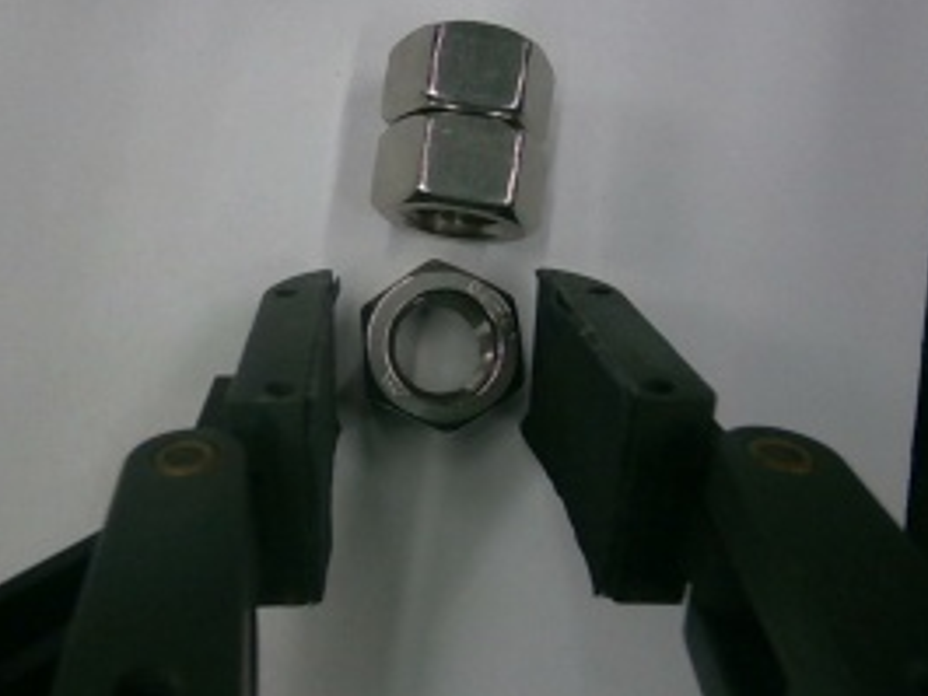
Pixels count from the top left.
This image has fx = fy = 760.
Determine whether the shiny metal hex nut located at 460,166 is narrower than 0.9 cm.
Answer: no
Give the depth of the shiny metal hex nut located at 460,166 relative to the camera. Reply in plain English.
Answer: That's 9.6 cm.
